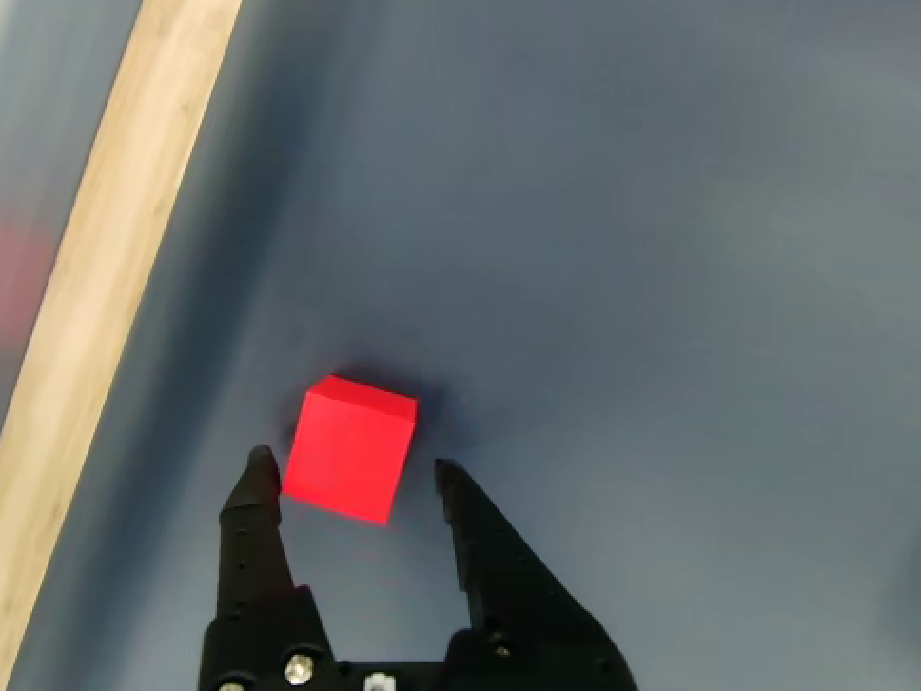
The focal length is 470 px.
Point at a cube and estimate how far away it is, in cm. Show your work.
Pixel: (351, 450)
Edge pixels: (295, 432), (404, 464)
Apparent span = √((404 − 295)² + (464 − 432)²) = 114 px
Physical span ≈ 3.3 cm
Depth = focal length × physical span / apparent span = 470 × 3.3 / 114 = 13.6 cm
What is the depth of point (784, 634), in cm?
15.4
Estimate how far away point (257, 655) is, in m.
0.080
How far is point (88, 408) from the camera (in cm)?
16.3
